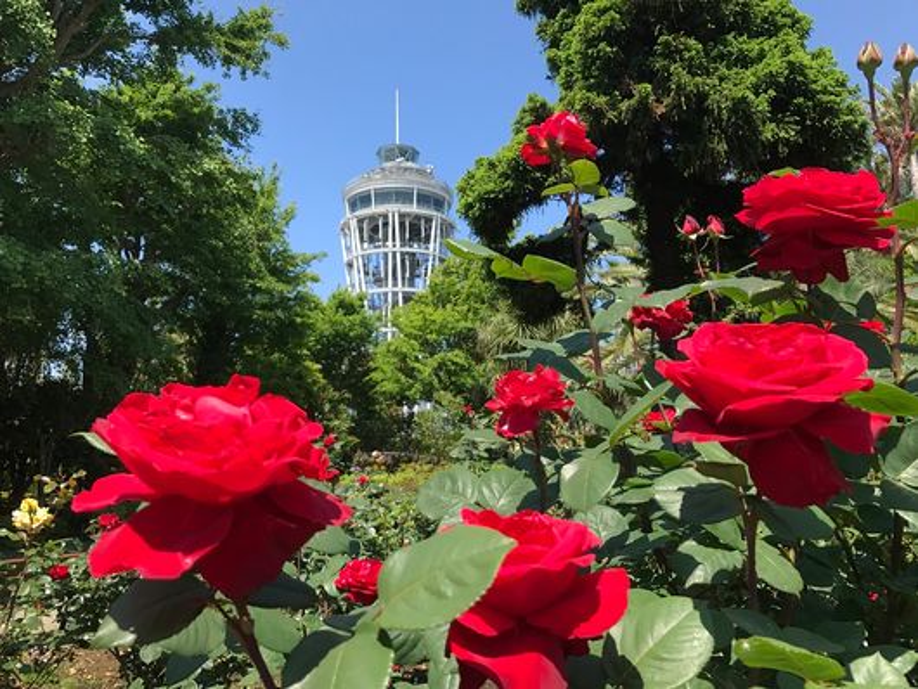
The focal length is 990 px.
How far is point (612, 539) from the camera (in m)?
0.612
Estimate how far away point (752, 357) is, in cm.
44.5
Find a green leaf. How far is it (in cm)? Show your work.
Pixel: (440, 577)
Edge pixels: (380, 615), (506, 537)
Size in pixels = sqrt((506 - 380)**2 + (615 - 537)**2) = 148 px
Physical size ~ 6.0 cm
Depth = focal length * physical size / size in pixels = 990 * 6.0 / 148 = 40.1 cm
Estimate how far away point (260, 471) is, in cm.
40.1
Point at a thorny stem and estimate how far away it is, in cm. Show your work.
Pixel: (582, 279)
Edge pixels: (570, 198), (598, 376)
Size in pixels = sqrt((598 - 570)**2 + (376 - 198)**2) = 180 px
Physical size ~ 15.4 cm
Depth = focal length * physical size / size in pixels = 990 * 15.4 / 180 = 84.7 cm
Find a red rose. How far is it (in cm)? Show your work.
Pixel: (212, 483)
Edge pixels: (73, 501), (329, 470)
Size in pixels = sqrt((329 - 73)**2 + (501 - 470)**2) = 258 px
Physical size ~ 10.8 cm
Depth = focal length * physical size / size in pixels = 990 * 10.8 / 258 = 41.4 cm
